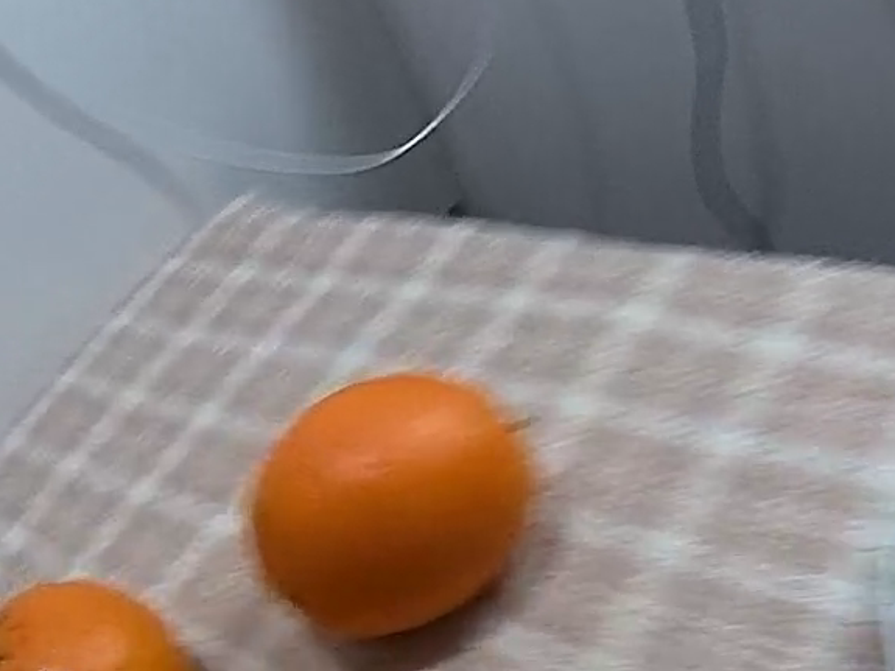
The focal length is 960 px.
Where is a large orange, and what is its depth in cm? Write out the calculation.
Position in the image: (396, 491)
Edge pixels: (256, 553), (526, 453)
Apparent span = sqrt((526 - 256)^2 + (553 - 453)^2) = 288 px
Physical span: about 7.1 cm
Depth = focal length * physical span / apparent span = 960 * 7.1 / 288 = 23.7 cm
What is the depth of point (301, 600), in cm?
23.1
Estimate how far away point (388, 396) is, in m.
0.24
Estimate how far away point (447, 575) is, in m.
0.23
